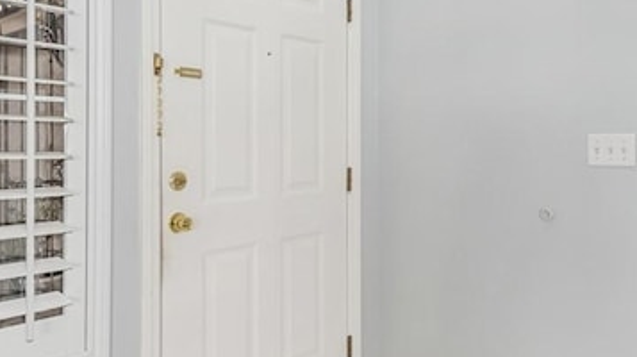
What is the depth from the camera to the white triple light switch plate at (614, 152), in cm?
193.4
